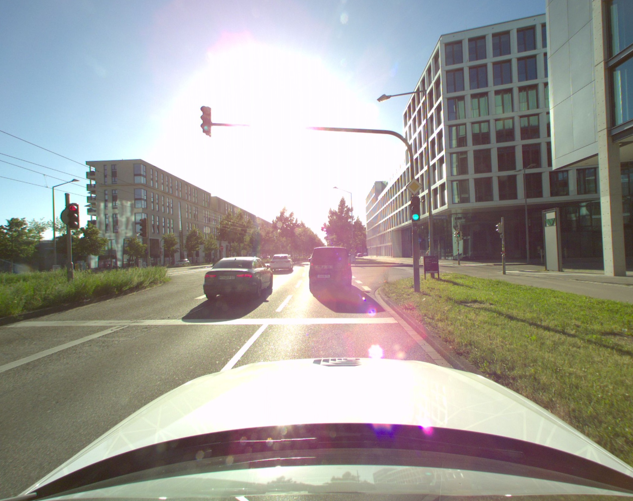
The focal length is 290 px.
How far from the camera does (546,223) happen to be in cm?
1854

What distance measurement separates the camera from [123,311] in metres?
8.30

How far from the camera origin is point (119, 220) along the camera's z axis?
70.4 m

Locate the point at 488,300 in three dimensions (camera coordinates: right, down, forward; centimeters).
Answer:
(436, 126, 704)

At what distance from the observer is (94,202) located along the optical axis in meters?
70.9

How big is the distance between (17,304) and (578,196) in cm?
4387

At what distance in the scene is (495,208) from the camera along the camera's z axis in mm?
35912

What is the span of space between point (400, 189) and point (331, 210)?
1530 cm

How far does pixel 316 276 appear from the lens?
35.5 feet

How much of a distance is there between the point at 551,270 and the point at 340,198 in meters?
39.7

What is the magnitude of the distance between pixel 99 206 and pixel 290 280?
2931 inches

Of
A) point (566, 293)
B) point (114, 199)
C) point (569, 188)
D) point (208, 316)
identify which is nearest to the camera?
point (208, 316)

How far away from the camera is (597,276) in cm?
1317

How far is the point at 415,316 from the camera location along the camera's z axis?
19.7 feet

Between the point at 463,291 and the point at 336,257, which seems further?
the point at 336,257

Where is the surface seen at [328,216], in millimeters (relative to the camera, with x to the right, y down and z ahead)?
(2460, -6417, 55622)

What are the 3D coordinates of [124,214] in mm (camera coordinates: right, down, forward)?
(-44955, -8363, 70399)

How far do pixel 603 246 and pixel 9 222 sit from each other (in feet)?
158

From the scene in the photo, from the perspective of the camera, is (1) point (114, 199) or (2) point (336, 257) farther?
(1) point (114, 199)

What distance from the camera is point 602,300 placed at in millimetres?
7984

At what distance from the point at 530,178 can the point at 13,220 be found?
5538 cm

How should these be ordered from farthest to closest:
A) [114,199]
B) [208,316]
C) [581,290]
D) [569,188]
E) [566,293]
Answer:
[114,199], [569,188], [581,290], [566,293], [208,316]
